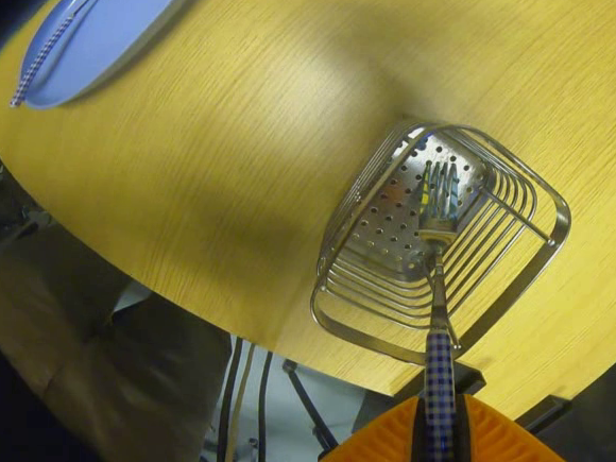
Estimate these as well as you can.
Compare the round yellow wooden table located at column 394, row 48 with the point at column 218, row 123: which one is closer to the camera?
The closer one is the round yellow wooden table located at column 394, row 48.
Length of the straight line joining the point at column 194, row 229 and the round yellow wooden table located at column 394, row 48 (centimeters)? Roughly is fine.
It's about 19 cm.
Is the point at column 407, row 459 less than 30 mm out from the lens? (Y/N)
N.
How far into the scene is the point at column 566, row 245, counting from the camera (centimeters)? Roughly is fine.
It's about 21 cm away.
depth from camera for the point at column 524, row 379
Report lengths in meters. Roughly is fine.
0.27 m.
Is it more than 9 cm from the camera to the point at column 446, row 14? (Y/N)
Y.
